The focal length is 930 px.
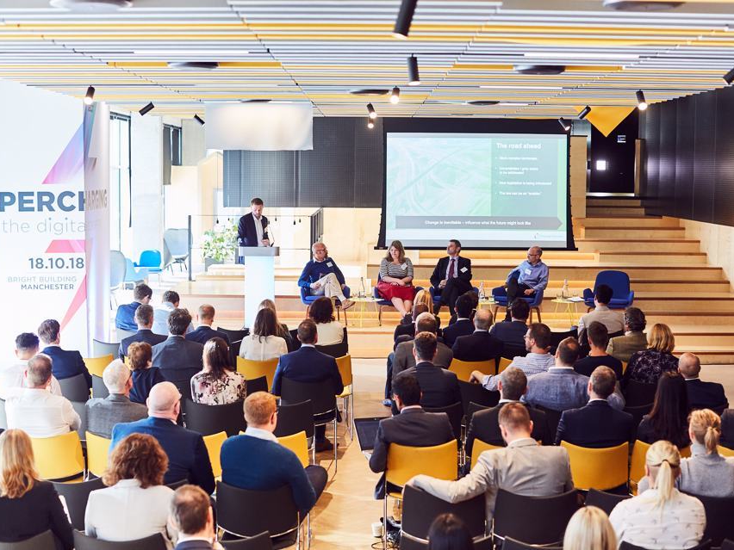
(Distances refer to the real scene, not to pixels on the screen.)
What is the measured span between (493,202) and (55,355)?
27.4 ft

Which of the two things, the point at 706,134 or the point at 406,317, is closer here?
the point at 406,317

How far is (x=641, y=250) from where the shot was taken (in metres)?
15.1

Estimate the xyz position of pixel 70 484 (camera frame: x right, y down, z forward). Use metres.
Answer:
(-1.40, 0.99, 4.36)

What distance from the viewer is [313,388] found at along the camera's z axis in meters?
6.81

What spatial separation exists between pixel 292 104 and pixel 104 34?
6.32m

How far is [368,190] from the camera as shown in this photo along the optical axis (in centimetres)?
1606

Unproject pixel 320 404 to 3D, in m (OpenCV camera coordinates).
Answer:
(-0.34, 0.96, 6.89)

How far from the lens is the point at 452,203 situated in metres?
13.9

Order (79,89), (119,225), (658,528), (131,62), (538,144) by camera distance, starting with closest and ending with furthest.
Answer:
(658,528), (131,62), (79,89), (538,144), (119,225)

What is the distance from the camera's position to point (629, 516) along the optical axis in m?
3.94

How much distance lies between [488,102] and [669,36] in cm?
584

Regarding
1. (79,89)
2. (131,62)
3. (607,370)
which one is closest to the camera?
(607,370)

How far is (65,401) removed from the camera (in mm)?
5550

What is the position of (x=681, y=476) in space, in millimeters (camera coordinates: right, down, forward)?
(1581, 1012, 4657)

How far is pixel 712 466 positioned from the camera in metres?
4.61

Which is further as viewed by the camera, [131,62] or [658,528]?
[131,62]

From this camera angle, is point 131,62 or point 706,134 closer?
point 131,62

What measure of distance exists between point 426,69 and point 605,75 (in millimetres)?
1893

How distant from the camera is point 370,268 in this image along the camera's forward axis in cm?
1461

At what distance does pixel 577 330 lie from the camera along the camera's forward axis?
921 centimetres

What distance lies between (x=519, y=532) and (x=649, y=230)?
12298mm

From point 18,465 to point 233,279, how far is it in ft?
37.4
